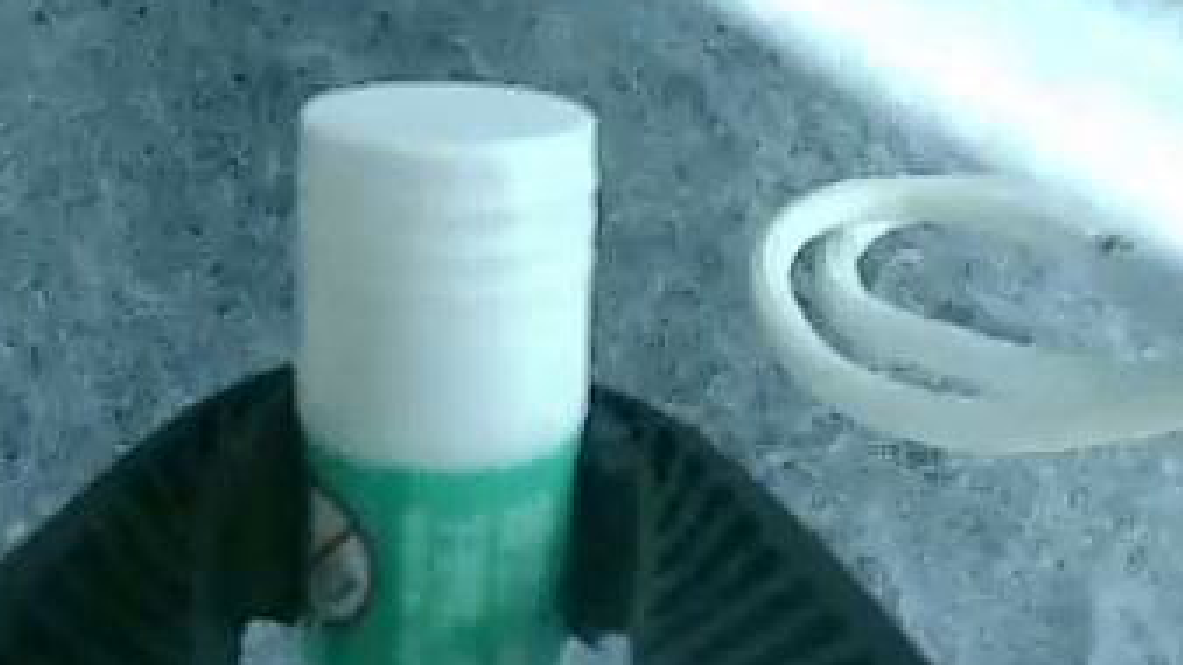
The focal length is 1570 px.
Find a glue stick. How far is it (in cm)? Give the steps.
Location: (442, 194)
Edge pixels: (309, 523), (568, 523)
Size in the image = 568 − 309 = 259 px
True size ≈ 1.8 cm
Depth = focal length × true size ÷ size in the image = 1570 × 1.8 ÷ 259 = 10.9 cm
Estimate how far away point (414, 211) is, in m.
0.10
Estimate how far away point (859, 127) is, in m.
0.24
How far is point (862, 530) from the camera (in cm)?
23.3
